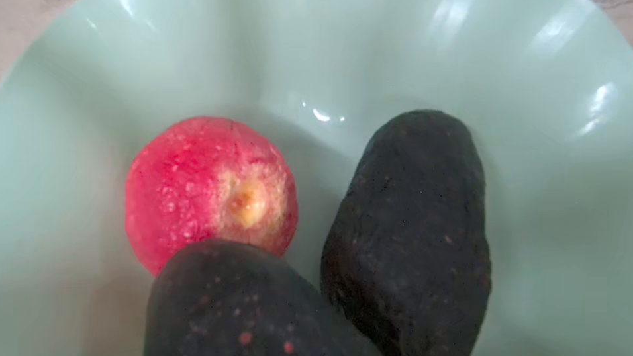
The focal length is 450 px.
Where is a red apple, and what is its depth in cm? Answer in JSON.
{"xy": [211, 178], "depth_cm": 12.9}
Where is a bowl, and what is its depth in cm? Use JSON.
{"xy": [308, 27], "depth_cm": 18.1}
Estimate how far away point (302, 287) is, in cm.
9.9
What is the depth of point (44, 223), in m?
0.130
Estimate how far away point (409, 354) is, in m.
0.125
